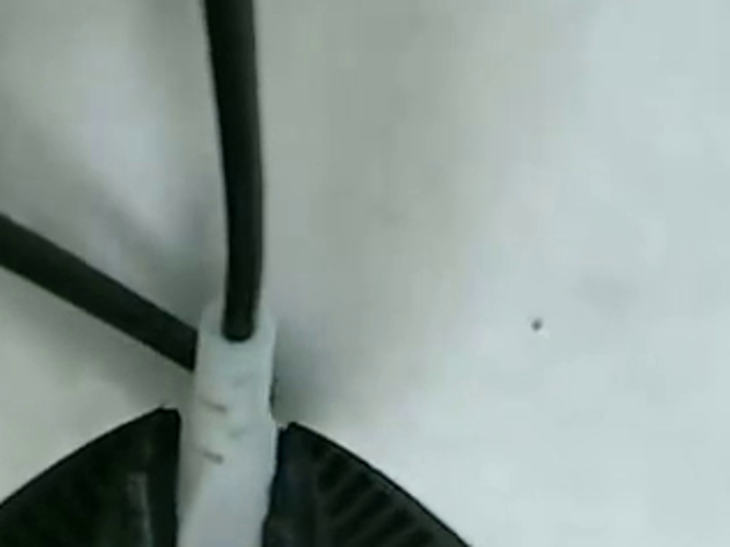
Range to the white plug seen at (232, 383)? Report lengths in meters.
0.114m
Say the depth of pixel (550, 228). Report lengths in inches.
4.2in
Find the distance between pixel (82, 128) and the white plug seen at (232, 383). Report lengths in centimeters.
3.2cm
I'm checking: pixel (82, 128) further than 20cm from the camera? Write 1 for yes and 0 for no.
0
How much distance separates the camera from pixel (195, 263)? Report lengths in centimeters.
11.7cm
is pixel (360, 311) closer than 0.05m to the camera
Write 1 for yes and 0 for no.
0
